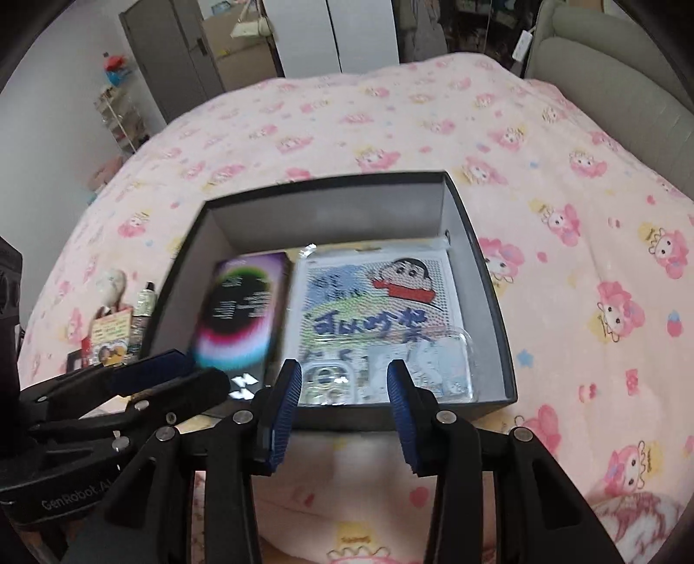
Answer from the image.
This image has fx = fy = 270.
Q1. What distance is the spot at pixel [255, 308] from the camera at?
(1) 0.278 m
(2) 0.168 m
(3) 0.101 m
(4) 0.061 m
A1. (1)

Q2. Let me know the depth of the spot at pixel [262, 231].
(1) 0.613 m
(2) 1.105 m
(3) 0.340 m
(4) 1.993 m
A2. (3)

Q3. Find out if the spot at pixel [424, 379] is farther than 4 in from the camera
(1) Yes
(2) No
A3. (1)

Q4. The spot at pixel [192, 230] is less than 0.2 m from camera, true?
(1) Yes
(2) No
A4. (2)

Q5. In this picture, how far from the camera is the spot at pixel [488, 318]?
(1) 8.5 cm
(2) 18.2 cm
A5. (2)

